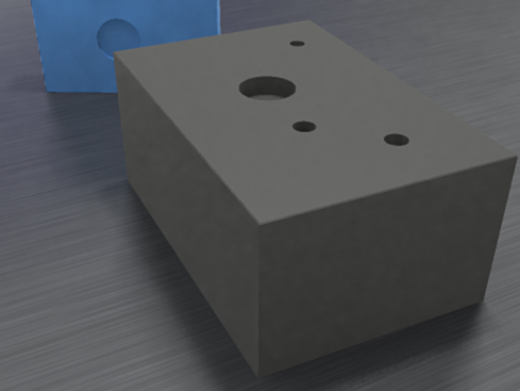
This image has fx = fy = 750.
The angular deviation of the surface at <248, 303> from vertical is 0 degrees.
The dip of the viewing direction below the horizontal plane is 32 degrees.
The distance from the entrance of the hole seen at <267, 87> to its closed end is 1 centimetre.
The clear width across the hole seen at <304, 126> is 1 centimetre.
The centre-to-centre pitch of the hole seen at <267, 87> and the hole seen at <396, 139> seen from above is 7 centimetres.
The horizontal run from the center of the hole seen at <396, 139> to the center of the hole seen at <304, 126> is 4 centimetres.
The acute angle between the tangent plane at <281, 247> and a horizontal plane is 90 degrees.
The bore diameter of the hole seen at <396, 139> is 1 centimetre.
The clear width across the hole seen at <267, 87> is 3 centimetres.
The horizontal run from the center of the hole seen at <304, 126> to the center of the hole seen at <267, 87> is 4 centimetres.
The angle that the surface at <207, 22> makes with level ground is 90 degrees.
